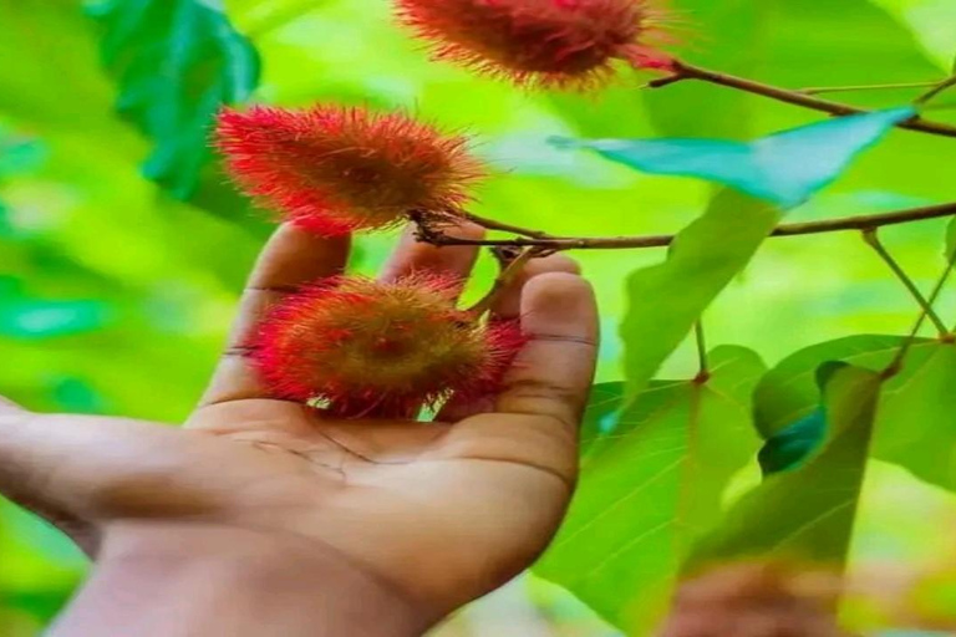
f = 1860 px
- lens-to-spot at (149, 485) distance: 388 mm
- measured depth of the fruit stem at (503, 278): 413 mm
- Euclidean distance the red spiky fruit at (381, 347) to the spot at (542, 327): 45 mm
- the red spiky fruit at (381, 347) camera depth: 392 mm
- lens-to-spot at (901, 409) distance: 434 mm
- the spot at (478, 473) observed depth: 394 mm
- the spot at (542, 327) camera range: 419 mm
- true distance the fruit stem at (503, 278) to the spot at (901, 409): 100 mm
